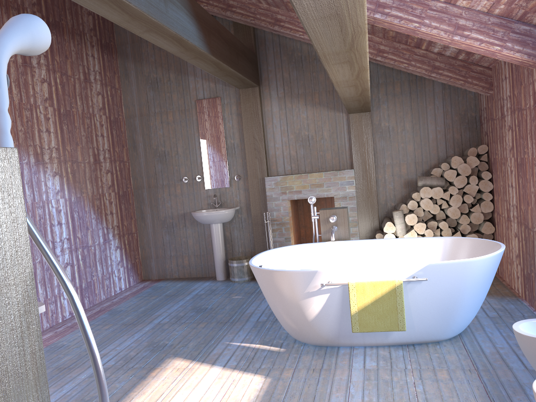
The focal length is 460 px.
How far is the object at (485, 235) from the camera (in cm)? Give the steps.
Edge pixels: (475, 233), (493, 237)
Real size ~ 21.2 cm
Size in pixels = sqrt((493 - 475)**2 + (237 - 233)**2) = 18 px
Depth = focal length * real size / size in pixels = 460 * 21.2 / 18 = 541.8 cm
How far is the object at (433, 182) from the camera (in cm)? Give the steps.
Edge pixels: (417, 180), (445, 183)
Real size ~ 32.8 cm
Size in pixels = sqrt((445 - 417)**2 + (183 - 180)**2) = 28 px
Depth = focal length * real size / size in pixels = 460 * 32.8 / 28 = 538.9 cm
